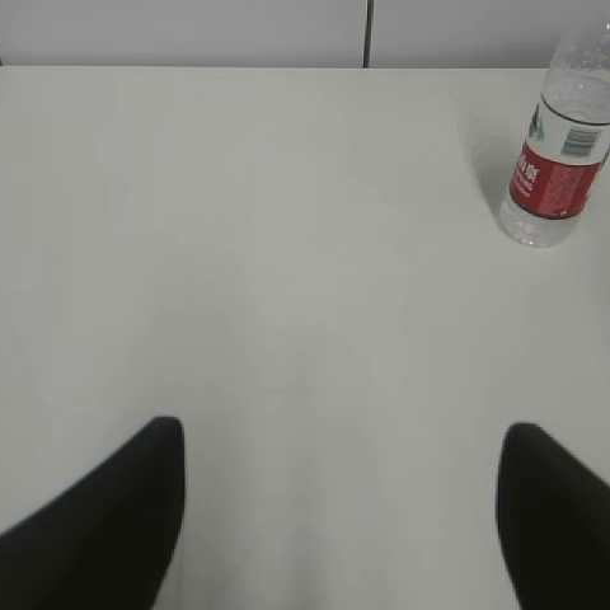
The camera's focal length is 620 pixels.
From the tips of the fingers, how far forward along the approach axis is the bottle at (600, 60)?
33.6 centimeters ahead.
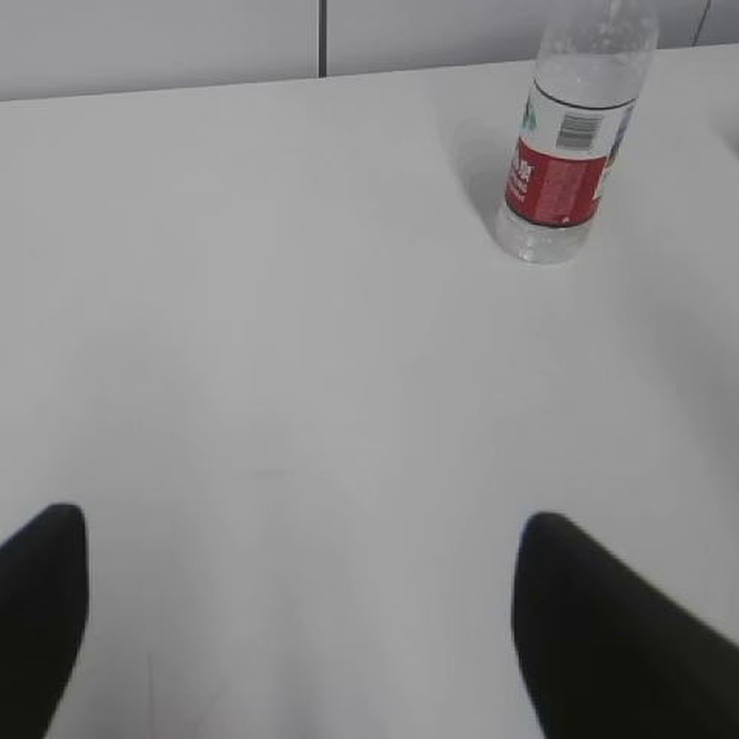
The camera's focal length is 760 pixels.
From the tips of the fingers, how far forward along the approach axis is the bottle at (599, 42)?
34.4 centimeters ahead.
